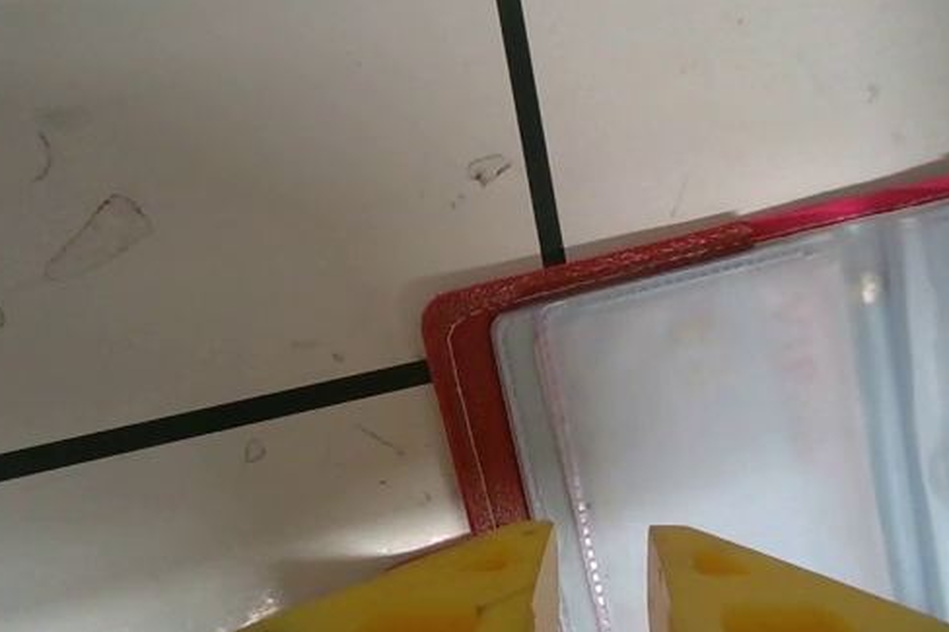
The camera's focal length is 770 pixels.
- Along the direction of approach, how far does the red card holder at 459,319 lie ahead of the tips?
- 3.7 centimeters
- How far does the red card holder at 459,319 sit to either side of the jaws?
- Left 2.2 centimeters
